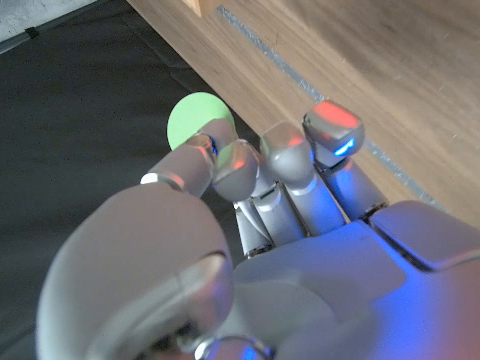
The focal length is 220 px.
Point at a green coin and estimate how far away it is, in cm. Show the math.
Position in the image: (199, 108)
Edges: (167, 126), (226, 106)
Apparent span = √((226 - 167)² + (126 - 106)²) = 62 px
Physical span ≈ 3.6 cm
Depth = focal length × physical span / apparent span = 220 × 3.6 / 62 = 12.8 cm
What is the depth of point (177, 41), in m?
0.604
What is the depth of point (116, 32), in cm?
66.4
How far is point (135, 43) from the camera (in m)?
0.660
